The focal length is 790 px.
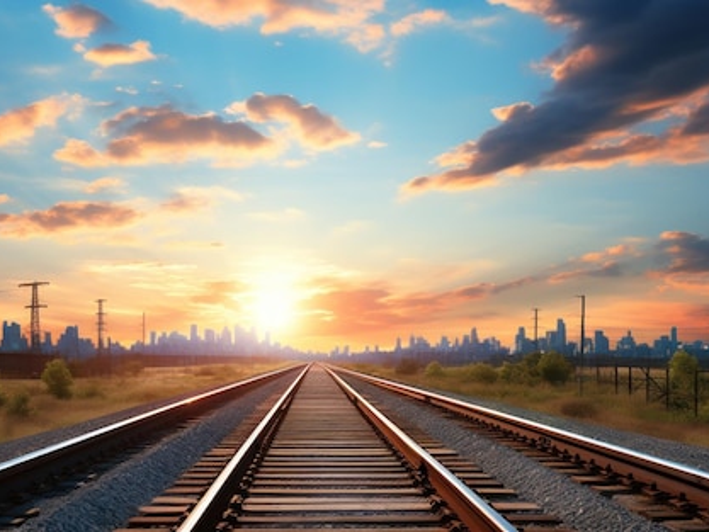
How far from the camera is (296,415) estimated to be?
776 inches

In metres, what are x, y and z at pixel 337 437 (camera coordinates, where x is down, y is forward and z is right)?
(3.14, 14.40, -0.32)

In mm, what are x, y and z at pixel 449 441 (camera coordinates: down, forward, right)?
(3099, 14004, 1674)

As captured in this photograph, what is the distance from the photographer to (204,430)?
1536cm

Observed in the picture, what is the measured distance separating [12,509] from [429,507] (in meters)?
4.05

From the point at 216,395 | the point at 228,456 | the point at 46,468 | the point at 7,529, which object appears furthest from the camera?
the point at 216,395

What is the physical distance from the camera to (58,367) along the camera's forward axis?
39.7 m

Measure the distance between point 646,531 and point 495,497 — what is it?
6.28 ft

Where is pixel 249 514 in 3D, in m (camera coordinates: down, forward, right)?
(2.28, 7.20, -0.97)

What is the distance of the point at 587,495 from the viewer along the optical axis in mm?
8233

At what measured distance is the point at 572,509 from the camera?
25.7ft

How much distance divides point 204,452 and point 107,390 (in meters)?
33.8

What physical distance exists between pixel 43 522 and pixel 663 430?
60.0ft

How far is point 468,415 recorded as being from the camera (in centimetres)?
1891

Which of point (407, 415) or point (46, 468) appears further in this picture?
point (407, 415)

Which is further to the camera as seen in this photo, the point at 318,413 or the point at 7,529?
the point at 318,413

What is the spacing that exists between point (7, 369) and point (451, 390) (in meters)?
48.4

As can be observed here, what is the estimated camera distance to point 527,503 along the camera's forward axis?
7.95m

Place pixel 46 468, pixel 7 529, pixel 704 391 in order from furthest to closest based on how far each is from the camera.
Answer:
pixel 704 391
pixel 46 468
pixel 7 529

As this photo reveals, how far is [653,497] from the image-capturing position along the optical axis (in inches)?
325

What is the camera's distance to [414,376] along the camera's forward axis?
7593 cm

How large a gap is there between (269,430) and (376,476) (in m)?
5.44

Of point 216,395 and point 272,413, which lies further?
point 216,395
